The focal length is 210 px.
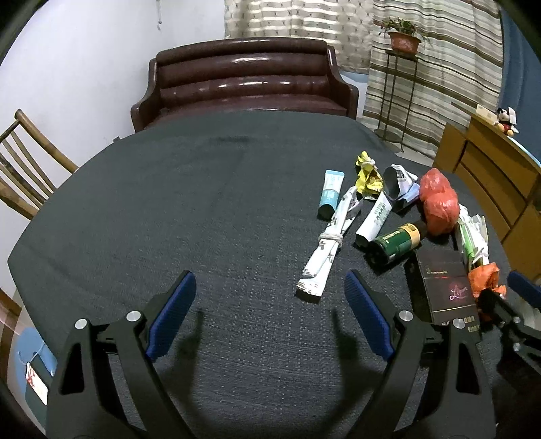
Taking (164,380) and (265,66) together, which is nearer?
(164,380)

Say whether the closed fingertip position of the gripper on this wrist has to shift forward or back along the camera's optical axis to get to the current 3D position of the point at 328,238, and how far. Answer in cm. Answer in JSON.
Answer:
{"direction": "forward", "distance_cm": 3.3}

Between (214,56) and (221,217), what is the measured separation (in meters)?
2.07

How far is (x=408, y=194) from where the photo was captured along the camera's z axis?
7.45 inches

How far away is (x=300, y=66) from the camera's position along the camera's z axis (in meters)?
1.62

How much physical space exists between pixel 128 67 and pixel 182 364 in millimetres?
2177

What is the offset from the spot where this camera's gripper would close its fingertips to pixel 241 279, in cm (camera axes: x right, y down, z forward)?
(-2.3, 1.2, 2.3)

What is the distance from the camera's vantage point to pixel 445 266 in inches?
4.47

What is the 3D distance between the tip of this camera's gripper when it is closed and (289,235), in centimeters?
6.0

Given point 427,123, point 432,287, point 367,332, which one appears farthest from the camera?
point 427,123

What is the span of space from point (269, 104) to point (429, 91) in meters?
1.50

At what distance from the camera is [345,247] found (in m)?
0.17

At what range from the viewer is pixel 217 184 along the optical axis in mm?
245

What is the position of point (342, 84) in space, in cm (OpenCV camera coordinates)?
(61.0, -115.6, 145.4)

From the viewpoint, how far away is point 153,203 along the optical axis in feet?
0.73

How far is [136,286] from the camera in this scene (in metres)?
0.14

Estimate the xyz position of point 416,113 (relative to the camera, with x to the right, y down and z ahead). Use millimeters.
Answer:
(1376, -990, 1429)

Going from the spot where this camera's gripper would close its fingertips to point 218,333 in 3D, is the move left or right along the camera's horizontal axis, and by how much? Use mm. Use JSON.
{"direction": "left", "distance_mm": 35}

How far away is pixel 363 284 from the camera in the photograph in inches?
3.58

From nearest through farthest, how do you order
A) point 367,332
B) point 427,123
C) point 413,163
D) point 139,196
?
point 367,332, point 139,196, point 413,163, point 427,123

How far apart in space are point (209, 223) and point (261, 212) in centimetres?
5.3

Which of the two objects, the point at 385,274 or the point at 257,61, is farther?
the point at 257,61

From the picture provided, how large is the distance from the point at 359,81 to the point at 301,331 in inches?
93.94

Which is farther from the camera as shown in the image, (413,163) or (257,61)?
(257,61)

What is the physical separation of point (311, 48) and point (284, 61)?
1.035 feet

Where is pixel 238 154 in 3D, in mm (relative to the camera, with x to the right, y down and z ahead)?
(-48, -96, 300)

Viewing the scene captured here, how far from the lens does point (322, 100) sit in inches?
63.16
